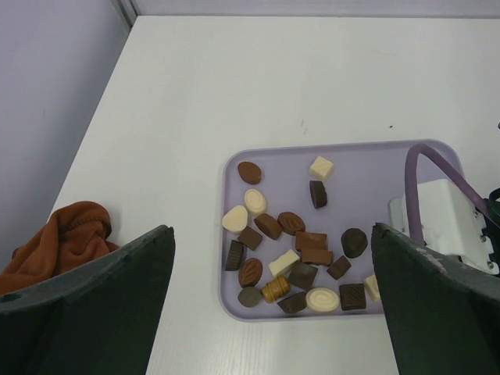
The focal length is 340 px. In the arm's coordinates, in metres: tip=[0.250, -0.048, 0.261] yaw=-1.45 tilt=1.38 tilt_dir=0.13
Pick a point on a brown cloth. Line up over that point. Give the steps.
Brown cloth: at (69, 242)
Spot straight below the gripper: (290, 313)
Error right in the image ≈ -0.239 m
Error up in the image ≈ 0.072 m
Image right, in the arm's axes = (cos(yaw), sin(yaw)) = (cos(-1.45), sin(-1.45)) = (0.121, -0.993)
Image up, in the arm's axes = (-sin(yaw), cos(yaw)) = (0.993, 0.121)
Move = error right × image right + error up × image up = -0.239 × (0.121, -0.993) + 0.072 × (0.993, 0.121) = (0.043, 0.246) m
New position = tip + move = (0.250, -0.048) + (0.043, 0.246) = (0.293, 0.198) m
Length of the move = √(0.043² + 0.246²) = 0.250 m
Already lined up (within 0.02 m)? 0.250 ≥ 0.02, so no
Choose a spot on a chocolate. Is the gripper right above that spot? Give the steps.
Chocolate: at (352, 238)
Spot straight below the gripper: (290, 313)
Error right in the image ≈ 0.074 m
Error up in the image ≈ 0.081 m
Image right, in the arm's axes = (cos(yaw), sin(yaw)) = (cos(-1.45), sin(-1.45)) = (0.121, -0.993)
Image up, in the arm's axes = (-sin(yaw), cos(yaw)) = (0.993, 0.121)
Move = error right × image right + error up × image up = 0.074 × (0.121, -0.993) + 0.081 × (0.993, 0.121) = (0.089, -0.064) m
New position = tip + move = (0.250, -0.048) + (0.089, -0.064) = (0.339, -0.112) m
Length of the move = √(0.089² + (-0.064)²) = 0.110 m
Lined up (within 0.02 m)? 0.110 ≥ 0.02, so no
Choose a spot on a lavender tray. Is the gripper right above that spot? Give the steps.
Lavender tray: at (364, 183)
Spot straight below the gripper: (290, 313)
Error right in the image ≈ 0.100 m
Error up in the image ≈ 0.157 m
Image right, in the arm's axes = (cos(yaw), sin(yaw)) = (cos(-1.45), sin(-1.45)) = (0.121, -0.993)
Image up, in the arm's axes = (-sin(yaw), cos(yaw)) = (0.993, 0.121)
Move = error right × image right + error up × image up = 0.100 × (0.121, -0.993) + 0.157 × (0.993, 0.121) = (0.168, -0.080) m
New position = tip + move = (0.250, -0.048) + (0.168, -0.080) = (0.418, -0.128) m
Length of the move = √(0.168² + (-0.080)²) = 0.186 m
Lined up (within 0.02 m)? 0.186 ≥ 0.02, so no
